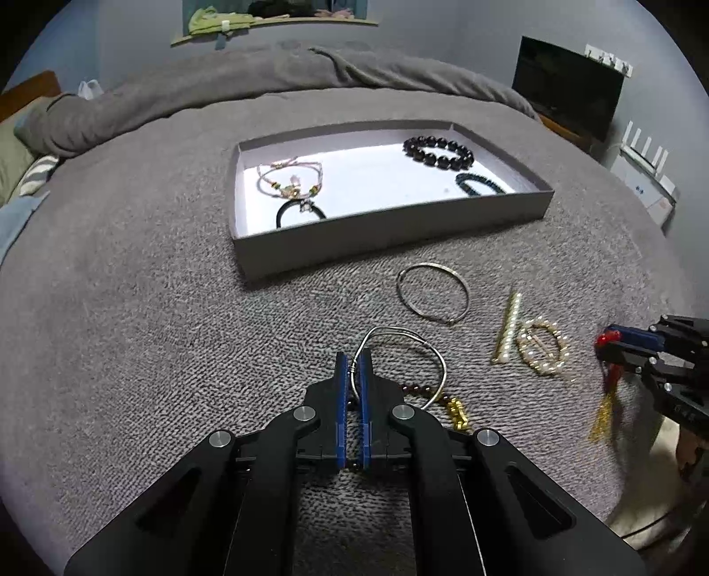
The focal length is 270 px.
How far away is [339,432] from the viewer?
0.07 m

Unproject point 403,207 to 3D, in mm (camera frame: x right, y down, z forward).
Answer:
(30, -53, 164)

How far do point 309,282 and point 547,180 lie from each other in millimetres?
373

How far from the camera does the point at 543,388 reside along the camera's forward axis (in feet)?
0.40

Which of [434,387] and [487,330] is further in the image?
[487,330]

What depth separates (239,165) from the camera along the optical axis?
0.25 meters

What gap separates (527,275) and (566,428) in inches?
4.55

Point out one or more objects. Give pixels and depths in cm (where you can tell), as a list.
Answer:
- grey tray (381, 235): 17.7 cm
- thin silver wire bangle (410, 339)
- gold clasp (452, 408): 11.7 cm
- pearl bar clip (508, 330): 14.2 cm
- pearl ring clip (543, 348)
- black bead bracelet (439, 152)

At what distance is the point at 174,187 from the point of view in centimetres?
25.0

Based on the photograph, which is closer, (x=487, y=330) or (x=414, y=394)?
(x=414, y=394)

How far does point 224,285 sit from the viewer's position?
0.17 meters

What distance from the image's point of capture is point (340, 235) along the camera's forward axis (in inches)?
6.50

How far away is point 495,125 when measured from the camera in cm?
46.3

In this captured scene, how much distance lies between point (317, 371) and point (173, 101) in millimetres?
783

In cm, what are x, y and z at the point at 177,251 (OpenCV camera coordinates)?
(-14.3, -3.3, 18.6)

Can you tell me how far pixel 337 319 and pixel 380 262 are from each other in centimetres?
5.3

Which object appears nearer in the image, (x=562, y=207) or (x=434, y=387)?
(x=434, y=387)

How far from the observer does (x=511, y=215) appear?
210 mm
